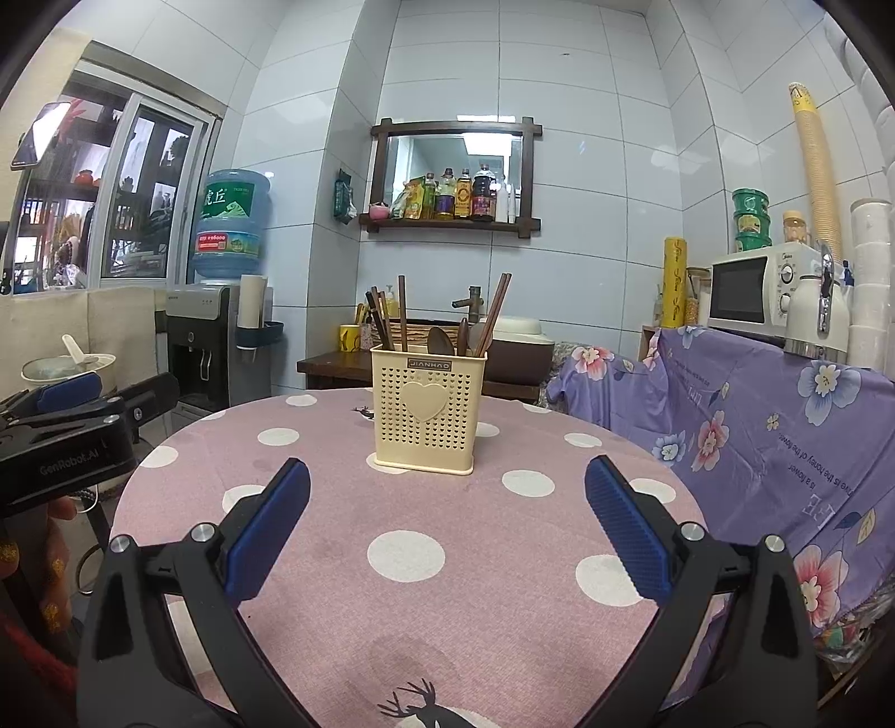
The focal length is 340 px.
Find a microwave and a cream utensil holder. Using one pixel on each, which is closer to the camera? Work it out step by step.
Microwave: pixel (738, 299), depth ≈ 74.3 cm
Cream utensil holder: pixel (427, 397), depth ≈ 41.4 cm
Compare the depths: 41.4 < 74.3
Closer: cream utensil holder
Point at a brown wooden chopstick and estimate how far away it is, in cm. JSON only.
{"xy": [483, 347], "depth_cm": 44.5}
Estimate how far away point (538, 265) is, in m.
1.36
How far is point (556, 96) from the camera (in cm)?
120.4
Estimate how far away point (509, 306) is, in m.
1.41
